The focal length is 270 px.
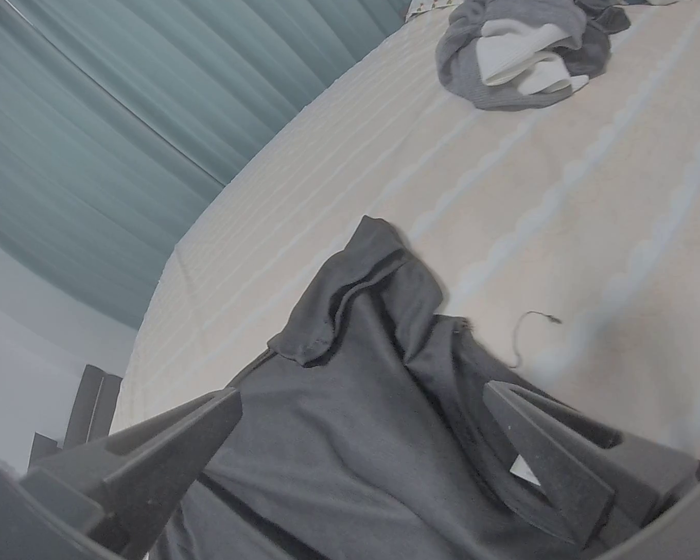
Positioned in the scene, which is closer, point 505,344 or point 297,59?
point 505,344

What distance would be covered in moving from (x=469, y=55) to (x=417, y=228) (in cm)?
23.3

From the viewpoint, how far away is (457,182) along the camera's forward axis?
227 millimetres

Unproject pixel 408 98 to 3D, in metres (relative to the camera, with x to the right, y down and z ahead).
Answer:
(0.098, -0.302, 0.382)

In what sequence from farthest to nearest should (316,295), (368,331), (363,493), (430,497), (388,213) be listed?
(388,213) → (316,295) → (368,331) → (363,493) → (430,497)

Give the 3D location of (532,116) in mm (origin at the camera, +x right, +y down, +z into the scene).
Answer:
(180, -157, 199)

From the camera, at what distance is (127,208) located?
1328mm

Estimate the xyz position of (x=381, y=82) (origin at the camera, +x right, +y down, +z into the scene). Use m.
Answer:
(0.072, -0.454, 0.519)

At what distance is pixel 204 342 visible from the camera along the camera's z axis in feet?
1.341

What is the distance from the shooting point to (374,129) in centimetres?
39.8

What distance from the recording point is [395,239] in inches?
8.02

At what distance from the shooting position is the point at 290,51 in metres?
1.002

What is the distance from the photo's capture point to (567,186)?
0.153 m

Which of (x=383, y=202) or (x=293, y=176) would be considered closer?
(x=383, y=202)

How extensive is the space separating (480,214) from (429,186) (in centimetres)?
7.3

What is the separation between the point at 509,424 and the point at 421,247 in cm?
16.1

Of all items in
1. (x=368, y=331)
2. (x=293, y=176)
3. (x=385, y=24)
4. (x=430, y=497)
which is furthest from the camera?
(x=385, y=24)

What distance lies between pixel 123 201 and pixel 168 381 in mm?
1500

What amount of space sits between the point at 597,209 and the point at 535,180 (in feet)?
0.180

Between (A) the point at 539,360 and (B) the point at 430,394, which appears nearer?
(A) the point at 539,360

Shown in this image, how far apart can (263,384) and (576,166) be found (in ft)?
1.098

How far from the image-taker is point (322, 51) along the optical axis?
103.1 centimetres

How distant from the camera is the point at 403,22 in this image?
0.984 m
